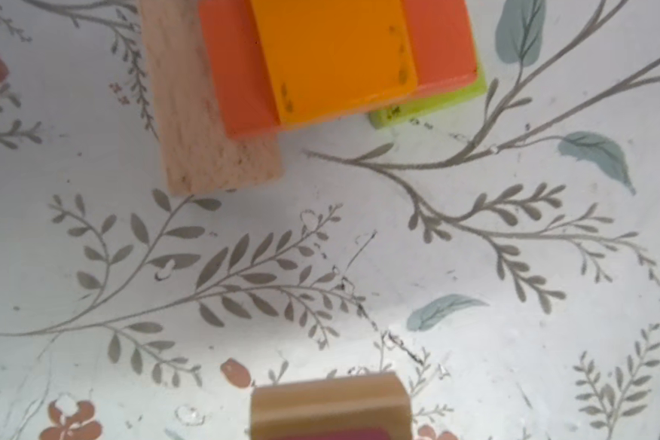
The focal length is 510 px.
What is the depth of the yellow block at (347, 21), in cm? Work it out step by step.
True size ≈ 2.8 cm
Edges: (262, 43), (402, 8)
Size in the image = sqrt((402 - 262)^2 + (43 - 8)^2) = 144 px
Distance from the camera = focal length * true size / size in the image = 510 * 2.8 / 144 = 9.9 cm
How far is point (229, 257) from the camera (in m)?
0.145
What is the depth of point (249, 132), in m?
0.116
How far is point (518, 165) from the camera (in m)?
0.152
